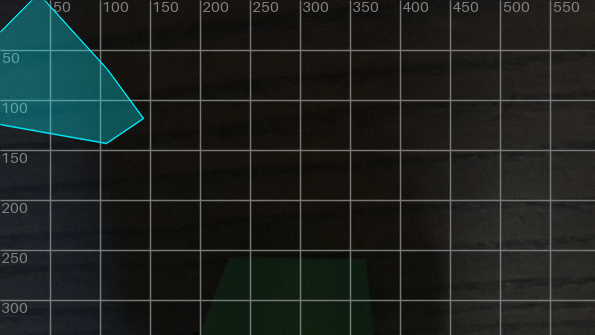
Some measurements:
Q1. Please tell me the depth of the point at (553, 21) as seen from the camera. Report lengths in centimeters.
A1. 9.1

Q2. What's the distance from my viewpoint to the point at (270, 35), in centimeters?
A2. 9.4

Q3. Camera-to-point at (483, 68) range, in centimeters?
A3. 9.4

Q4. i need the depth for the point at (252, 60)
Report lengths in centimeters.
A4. 9.6

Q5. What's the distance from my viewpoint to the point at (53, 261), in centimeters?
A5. 11.0

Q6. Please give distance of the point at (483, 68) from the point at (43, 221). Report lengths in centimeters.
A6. 8.7

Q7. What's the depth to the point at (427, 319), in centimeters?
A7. 10.8

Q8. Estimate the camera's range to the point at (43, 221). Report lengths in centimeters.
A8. 10.7

